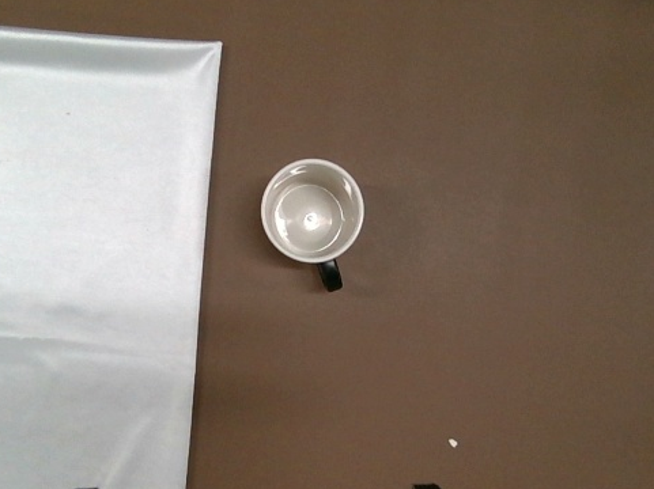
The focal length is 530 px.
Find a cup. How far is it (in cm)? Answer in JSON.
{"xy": [312, 198], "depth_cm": 56.0}
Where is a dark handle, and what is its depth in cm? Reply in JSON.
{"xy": [331, 276], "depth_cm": 54.8}
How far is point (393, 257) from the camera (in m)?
0.57
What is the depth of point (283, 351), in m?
0.58
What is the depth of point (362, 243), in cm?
56.8
